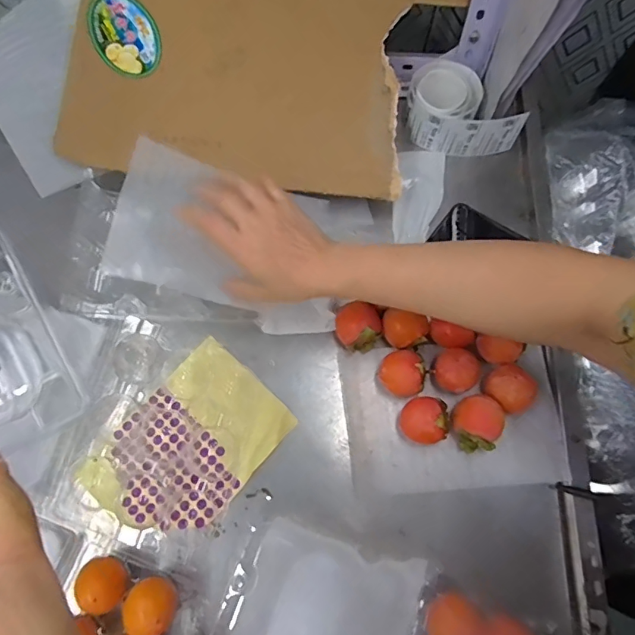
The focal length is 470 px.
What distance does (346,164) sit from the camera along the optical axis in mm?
523

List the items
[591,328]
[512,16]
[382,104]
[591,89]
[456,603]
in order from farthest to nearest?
1. [591,89]
2. [382,104]
3. [512,16]
4. [456,603]
5. [591,328]

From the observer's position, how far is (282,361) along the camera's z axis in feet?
1.634

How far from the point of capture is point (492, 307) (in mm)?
347

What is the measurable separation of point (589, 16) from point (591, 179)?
1.010 ft

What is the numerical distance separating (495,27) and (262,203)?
0.341 metres

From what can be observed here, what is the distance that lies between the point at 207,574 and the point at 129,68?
0.531 m

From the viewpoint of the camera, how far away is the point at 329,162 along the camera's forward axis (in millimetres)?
527

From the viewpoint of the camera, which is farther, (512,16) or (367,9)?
(367,9)

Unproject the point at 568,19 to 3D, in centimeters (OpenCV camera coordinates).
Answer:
(20.2, -24.0, 37.9)

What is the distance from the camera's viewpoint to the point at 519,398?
44.3 cm

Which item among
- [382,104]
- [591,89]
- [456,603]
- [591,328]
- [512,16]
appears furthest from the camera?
[591,89]

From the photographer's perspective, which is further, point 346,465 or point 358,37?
point 358,37

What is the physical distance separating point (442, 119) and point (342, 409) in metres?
0.334

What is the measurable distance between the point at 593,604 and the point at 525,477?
0.372 feet

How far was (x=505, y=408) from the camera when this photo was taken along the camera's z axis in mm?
452

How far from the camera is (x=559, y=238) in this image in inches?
20.13

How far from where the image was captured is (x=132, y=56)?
0.520 meters

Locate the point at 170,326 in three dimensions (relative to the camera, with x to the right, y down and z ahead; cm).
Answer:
(-15.2, 1.0, 48.8)

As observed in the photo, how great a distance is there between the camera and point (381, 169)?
0.515 metres

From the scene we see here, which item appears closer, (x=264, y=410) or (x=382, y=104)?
(x=264, y=410)

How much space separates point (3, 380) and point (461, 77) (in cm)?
56.7

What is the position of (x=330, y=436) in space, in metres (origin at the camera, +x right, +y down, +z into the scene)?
(0.014, 0.120, 0.476)
